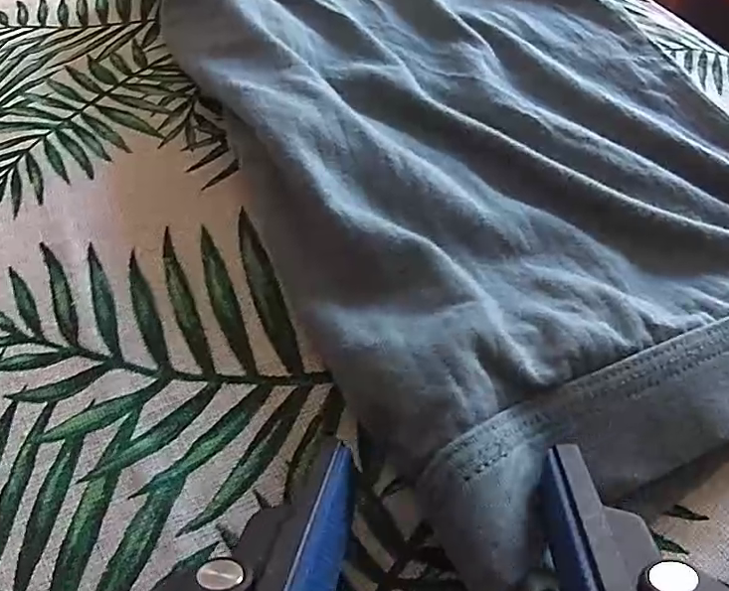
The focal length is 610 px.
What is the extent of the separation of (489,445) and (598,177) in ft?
0.34

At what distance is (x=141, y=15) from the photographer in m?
0.25

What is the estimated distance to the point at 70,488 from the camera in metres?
0.12

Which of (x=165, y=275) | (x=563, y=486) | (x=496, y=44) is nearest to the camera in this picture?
(x=563, y=486)

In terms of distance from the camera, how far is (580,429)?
0.12 m

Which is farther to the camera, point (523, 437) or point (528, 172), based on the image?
point (528, 172)

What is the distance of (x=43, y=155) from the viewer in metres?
0.18

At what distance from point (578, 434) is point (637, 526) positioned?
0.118ft

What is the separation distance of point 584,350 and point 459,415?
0.112 ft

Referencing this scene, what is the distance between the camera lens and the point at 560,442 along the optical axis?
0.12 meters

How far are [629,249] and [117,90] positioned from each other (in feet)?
0.60

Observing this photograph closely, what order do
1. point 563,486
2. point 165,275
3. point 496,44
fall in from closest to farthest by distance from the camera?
point 563,486 → point 165,275 → point 496,44

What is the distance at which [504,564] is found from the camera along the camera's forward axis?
102mm

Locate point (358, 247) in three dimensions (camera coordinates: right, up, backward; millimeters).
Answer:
(-2, 11, -146)

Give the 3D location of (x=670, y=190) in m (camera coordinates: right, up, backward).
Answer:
(0.096, 0.034, -0.175)

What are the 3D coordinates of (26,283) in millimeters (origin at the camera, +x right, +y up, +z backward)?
(-93, 4, -150)

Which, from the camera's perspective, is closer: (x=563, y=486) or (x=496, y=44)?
(x=563, y=486)

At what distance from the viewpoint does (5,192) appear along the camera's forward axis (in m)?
0.17

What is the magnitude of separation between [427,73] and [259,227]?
8.6 cm

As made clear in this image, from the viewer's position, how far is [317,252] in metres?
0.15

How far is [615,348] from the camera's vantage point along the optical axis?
13.1cm

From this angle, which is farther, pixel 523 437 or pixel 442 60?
pixel 442 60

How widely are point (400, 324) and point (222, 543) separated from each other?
6.0cm
